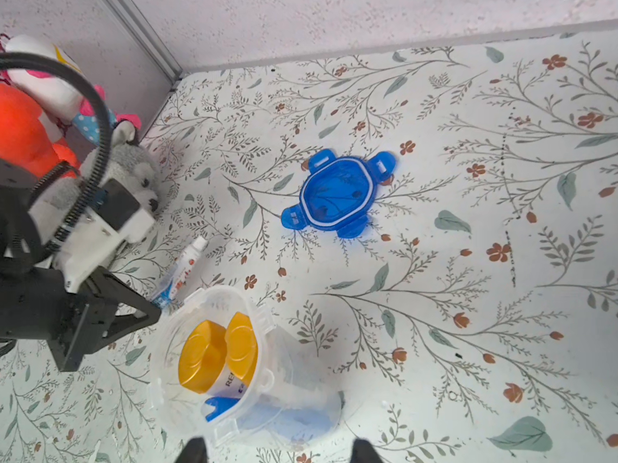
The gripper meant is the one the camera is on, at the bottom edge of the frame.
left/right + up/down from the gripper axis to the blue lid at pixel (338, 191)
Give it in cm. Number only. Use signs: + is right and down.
+6.3, +3.3
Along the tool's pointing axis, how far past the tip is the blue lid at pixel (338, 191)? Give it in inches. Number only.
12.8
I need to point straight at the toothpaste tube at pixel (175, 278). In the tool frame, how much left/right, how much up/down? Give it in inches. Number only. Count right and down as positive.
-5.3, +5.7
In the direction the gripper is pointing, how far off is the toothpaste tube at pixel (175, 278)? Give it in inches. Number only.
13.3
